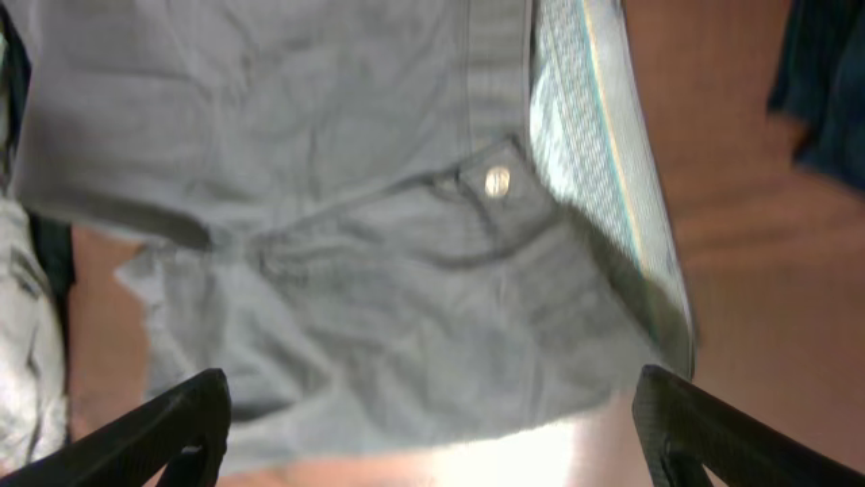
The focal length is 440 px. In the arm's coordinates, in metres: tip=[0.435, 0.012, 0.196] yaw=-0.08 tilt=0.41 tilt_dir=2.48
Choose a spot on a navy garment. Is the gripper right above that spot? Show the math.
Navy garment: pixel (818, 92)
Spot straight below the gripper: (539, 234)
Offset right in the image ≈ 0.129 m
Offset up in the image ≈ 0.081 m
Image right, in the arm's axes = (cos(yaw), sin(yaw)) = (cos(-0.08), sin(-0.08)) = (0.997, -0.080)
Image up, in the arm's axes = (-sin(yaw), cos(yaw)) = (0.080, 0.997)
Move = offset right × image right + offset up × image up = 0.129 × (0.997, -0.080) + 0.081 × (0.080, 0.997) = (0.135, 0.070) m
Goal = tip + move = (0.435, 0.012) + (0.135, 0.070) = (0.570, 0.082) m
Distance to move = √(0.135² + 0.070²) = 0.152 m
Lined up (within 0.02 m)? 0.152 ≥ 0.02, so no
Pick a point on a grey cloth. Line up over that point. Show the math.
Grey cloth: pixel (280, 134)
Spot straight below the gripper: (539, 234)
Offset right in the image ≈ -0.199 m
Offset up in the image ≈ 0.064 m
Image right, in the arm's axes = (cos(yaw), sin(yaw)) = (cos(-0.08), sin(-0.08)) = (0.997, -0.080)
Image up, in the arm's axes = (-sin(yaw), cos(yaw)) = (0.080, 0.997)
Move = offset right × image right + offset up × image up = -0.199 × (0.997, -0.080) + 0.064 × (0.080, 0.997) = (-0.193, 0.080) m
Goal = tip + move = (0.435, 0.012) + (-0.193, 0.080) = (0.242, 0.092) m
Distance to move = √((-0.193)² + 0.080²) = 0.209 m
Lined up to begin with (within 0.02 m)? 0.209 ≥ 0.02, so no
